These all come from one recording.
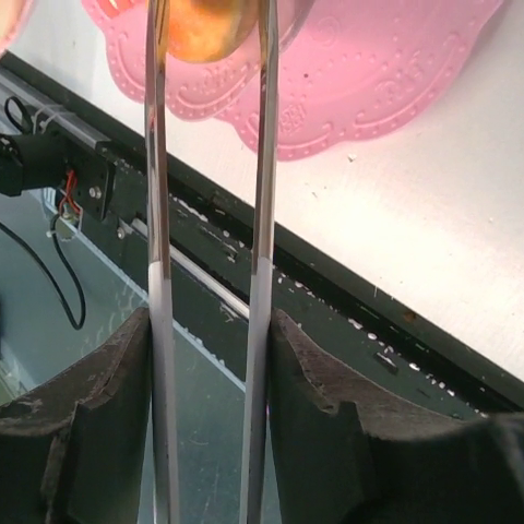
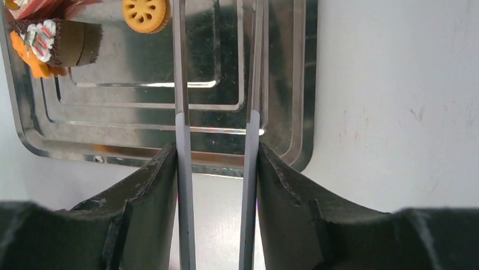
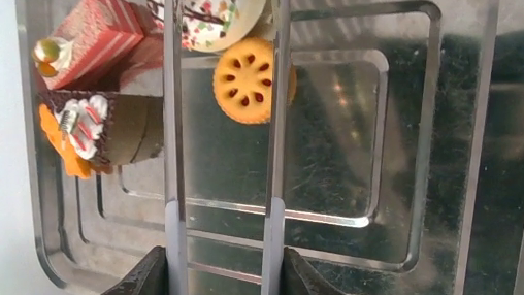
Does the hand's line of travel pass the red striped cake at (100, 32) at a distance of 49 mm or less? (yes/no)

no

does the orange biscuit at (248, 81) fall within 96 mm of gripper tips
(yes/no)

no

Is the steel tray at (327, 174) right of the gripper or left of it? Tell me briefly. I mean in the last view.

Right, I think.

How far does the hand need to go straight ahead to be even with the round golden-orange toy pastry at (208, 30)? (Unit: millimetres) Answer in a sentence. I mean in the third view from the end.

I'd say 131 mm.

